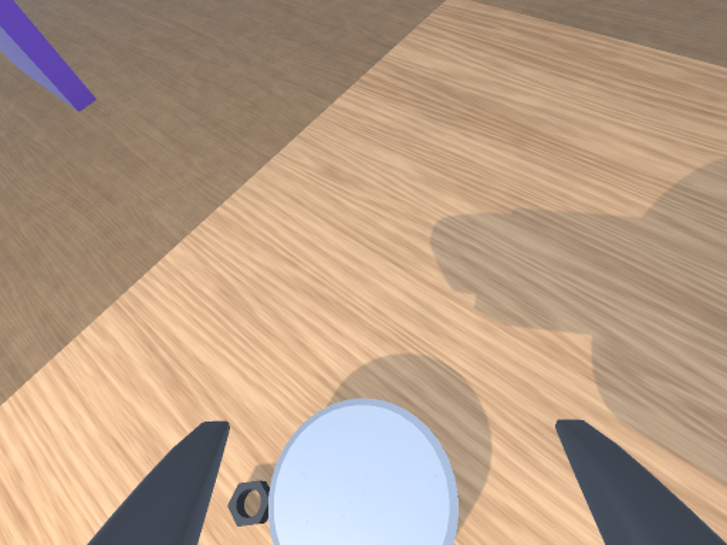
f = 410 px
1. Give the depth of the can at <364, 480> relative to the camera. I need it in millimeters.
181
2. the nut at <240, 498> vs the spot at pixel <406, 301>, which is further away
spot at pixel <406, 301>
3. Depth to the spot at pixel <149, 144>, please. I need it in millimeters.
1633
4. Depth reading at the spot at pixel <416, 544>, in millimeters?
167
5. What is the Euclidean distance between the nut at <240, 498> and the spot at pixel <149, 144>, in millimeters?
1742
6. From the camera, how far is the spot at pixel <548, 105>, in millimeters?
321
